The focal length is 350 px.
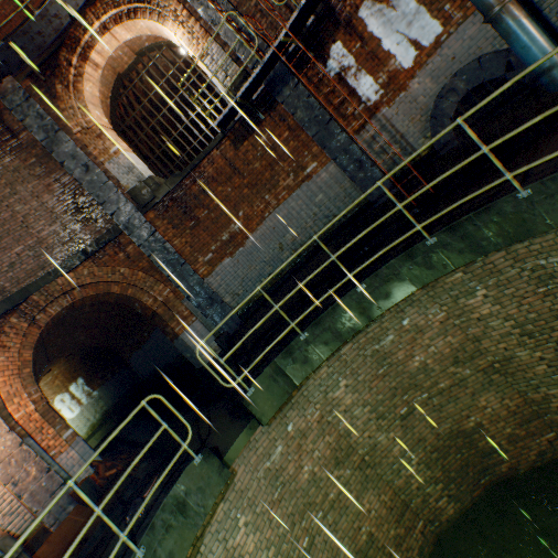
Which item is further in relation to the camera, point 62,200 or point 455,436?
point 62,200

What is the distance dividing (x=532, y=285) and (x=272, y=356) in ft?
14.7

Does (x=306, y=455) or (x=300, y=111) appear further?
(x=300, y=111)

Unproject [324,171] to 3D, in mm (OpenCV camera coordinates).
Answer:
(1187, -2875, 9433)

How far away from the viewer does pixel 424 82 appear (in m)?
7.71

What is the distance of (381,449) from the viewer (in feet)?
24.4

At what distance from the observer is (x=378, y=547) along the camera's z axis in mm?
7113

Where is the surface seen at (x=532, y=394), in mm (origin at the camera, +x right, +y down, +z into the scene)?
(4626, 2108, 6924)

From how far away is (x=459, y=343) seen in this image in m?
6.95

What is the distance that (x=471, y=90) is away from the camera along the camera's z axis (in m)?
7.31

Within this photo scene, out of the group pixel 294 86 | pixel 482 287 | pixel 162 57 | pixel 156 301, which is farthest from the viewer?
pixel 162 57

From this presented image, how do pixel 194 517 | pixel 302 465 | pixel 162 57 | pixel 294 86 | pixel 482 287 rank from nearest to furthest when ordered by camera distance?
pixel 194 517
pixel 482 287
pixel 302 465
pixel 294 86
pixel 162 57

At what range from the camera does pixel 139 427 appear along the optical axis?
1370 cm

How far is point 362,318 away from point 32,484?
713 cm

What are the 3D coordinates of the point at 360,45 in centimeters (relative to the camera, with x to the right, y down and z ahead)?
(178, -520, 786)

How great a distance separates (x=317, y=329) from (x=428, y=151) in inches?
198

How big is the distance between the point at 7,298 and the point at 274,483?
23.7 feet

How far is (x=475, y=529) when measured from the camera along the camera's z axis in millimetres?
7722

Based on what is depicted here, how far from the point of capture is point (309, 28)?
316 inches

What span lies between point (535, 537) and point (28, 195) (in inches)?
558

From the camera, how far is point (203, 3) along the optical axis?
8455mm

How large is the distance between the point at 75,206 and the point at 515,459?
11.8 meters

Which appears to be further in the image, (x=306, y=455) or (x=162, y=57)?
(x=162, y=57)
